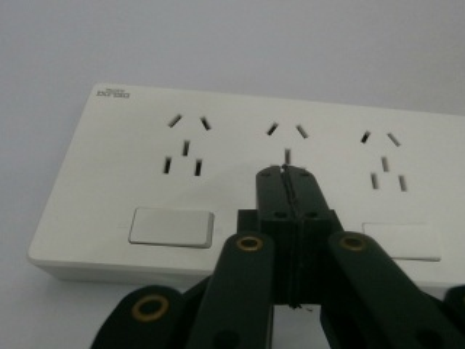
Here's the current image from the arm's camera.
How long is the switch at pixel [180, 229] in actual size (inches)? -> ~1 inch
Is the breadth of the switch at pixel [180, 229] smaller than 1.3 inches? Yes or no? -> yes
